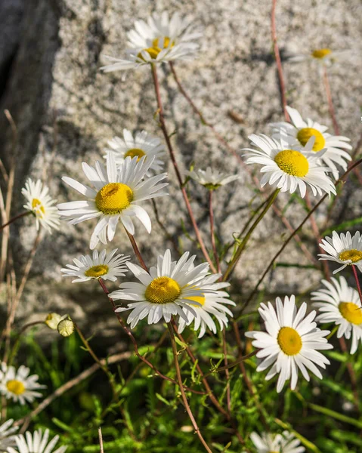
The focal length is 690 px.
Tell me the distance from the viewpoint to the green stem at 248,236. (Unit: centimeters) Reply in plain English.
Answer:
Around 29.4 centimetres.
Please estimate how far the yellow disc floret at 113,198 lies from the slender flower stalk at 177,168. (Unit: centimeters) Reply in plain English.
Answer:
About 7.8 centimetres.
If I'm looking through this camera, how far away is the yellow disc floret at 113,198 in centimeters? Reply in plain English.
Answer:
It's roughly 27.5 centimetres from the lens.
Estimate the real-world distance between the green stem at 248,236 and the spot at pixel 207,9. (Unit: centimeters) Reply in plain English.
Answer:
roughly 17.9 centimetres
When you look at this photo, can you tell me which of the two, the slender flower stalk at 177,168 or the daisy flower at 113,196, is positioned farther away from the camera that took it? Reply in plain English.
Answer:
The slender flower stalk is farther.
